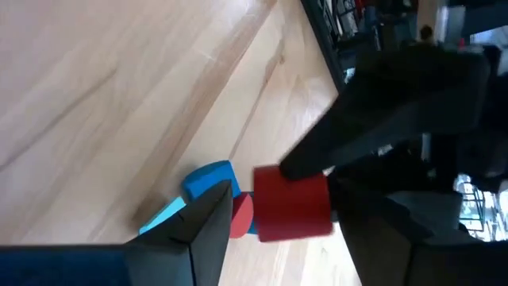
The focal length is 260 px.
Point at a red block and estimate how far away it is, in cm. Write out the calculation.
Location: (291, 202)
Edge pixels: (253, 205), (328, 197)
Apparent size = √((328 - 253)² + (205 - 197)²) = 75 px
True size ≈ 2.9 cm
Distance = focal length × true size / apparent size = 260 × 2.9 / 75 = 10.1 cm
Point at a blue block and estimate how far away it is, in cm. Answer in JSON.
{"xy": [216, 171], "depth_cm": 19.3}
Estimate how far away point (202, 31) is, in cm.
22.5
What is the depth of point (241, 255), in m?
0.24
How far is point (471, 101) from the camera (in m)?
0.10
